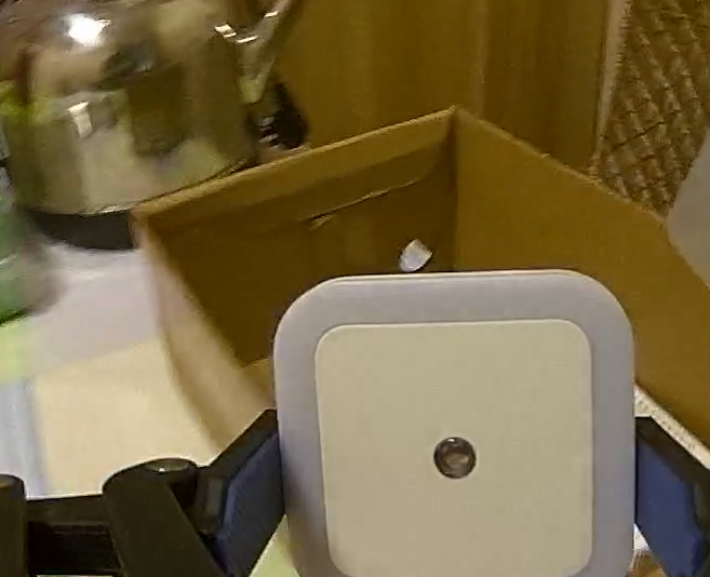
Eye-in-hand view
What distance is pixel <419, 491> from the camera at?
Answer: 13.7 centimeters
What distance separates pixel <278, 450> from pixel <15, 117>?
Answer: 53.4 centimeters
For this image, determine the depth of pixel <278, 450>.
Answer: 14.1 centimeters
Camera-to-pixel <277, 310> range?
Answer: 49.6 centimeters
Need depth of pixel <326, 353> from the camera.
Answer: 14.1 centimeters
